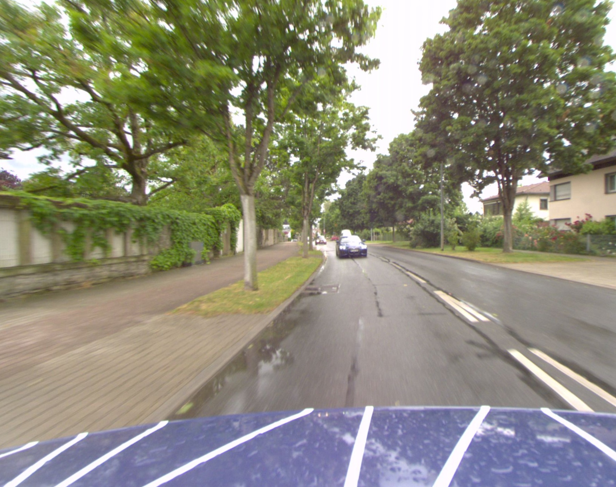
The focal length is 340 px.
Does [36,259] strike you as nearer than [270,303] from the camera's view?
No

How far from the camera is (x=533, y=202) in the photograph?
122 ft

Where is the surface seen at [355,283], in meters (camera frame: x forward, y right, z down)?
(11.28, 1.65, 1.30)

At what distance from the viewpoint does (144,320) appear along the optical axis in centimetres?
707

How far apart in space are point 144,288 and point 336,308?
5.84 metres

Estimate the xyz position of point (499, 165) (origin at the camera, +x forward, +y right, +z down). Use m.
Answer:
(16.35, 10.04, -4.05)

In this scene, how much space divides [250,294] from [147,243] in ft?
17.4

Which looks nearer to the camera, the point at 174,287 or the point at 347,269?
the point at 174,287

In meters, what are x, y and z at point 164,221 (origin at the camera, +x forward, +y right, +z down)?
(13.36, -4.92, -0.79)

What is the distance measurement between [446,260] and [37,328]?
51.3ft

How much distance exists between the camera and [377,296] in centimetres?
874

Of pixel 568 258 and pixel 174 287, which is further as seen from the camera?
pixel 568 258

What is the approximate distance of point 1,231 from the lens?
818 cm

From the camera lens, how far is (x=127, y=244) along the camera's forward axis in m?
11.7

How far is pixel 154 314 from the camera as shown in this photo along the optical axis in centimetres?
759

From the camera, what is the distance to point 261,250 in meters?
28.0

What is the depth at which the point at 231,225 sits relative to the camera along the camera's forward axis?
21.0m

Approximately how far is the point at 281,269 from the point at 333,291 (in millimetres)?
5545

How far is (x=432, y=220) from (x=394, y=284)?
1669 cm

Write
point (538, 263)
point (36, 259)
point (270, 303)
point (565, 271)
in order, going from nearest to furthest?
point (270, 303) < point (36, 259) < point (565, 271) < point (538, 263)

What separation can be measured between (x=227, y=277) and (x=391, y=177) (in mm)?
23137

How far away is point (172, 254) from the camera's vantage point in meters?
14.0

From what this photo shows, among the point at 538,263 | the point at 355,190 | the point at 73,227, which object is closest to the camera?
the point at 73,227
